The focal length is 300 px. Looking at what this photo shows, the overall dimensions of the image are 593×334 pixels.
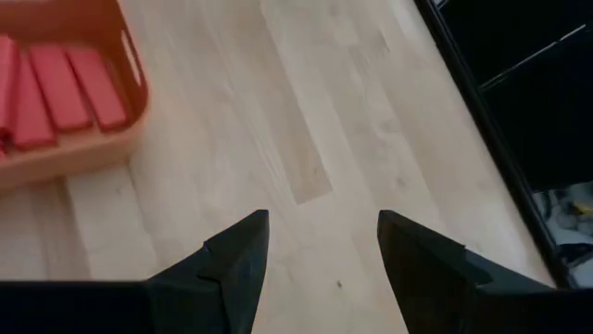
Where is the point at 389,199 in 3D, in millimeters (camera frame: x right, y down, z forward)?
(112, 37, 367)

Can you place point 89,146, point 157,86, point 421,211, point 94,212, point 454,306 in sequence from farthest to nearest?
point 421,211 → point 157,86 → point 94,212 → point 89,146 → point 454,306

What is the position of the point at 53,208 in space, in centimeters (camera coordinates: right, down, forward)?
(-19.3, 3.1, 23.3)

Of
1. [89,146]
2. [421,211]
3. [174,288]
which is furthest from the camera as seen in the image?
[421,211]

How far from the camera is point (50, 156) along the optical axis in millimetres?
181

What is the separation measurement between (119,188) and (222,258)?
0.767ft

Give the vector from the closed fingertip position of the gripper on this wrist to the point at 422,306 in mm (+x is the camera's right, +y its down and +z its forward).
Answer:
(22, 17, -32)

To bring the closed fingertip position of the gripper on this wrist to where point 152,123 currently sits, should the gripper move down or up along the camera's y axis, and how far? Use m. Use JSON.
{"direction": "up", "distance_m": 0.061}

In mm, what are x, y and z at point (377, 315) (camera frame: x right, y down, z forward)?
(83, 154, 312)

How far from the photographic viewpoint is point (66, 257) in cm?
22.6

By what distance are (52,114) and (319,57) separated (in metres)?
0.29

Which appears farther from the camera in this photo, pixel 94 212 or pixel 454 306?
pixel 94 212

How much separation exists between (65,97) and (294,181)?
21.6 cm

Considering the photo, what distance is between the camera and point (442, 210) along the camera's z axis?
396mm

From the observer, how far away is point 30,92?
236mm

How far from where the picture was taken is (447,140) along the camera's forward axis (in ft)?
1.46

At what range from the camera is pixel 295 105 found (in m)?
0.36

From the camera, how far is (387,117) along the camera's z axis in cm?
41.1

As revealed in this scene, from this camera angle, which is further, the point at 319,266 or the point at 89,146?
the point at 319,266

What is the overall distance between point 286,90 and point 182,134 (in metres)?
0.13

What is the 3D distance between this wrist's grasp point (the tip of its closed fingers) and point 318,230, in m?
0.21

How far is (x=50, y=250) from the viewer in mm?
224

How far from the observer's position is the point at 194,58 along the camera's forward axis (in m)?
0.32

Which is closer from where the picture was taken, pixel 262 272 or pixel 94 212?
pixel 262 272

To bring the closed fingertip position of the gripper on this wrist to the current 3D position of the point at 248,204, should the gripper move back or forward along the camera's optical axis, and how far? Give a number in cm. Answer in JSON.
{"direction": "forward", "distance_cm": 18.7}

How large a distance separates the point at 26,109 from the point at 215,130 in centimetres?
14.8

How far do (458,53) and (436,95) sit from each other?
92 mm
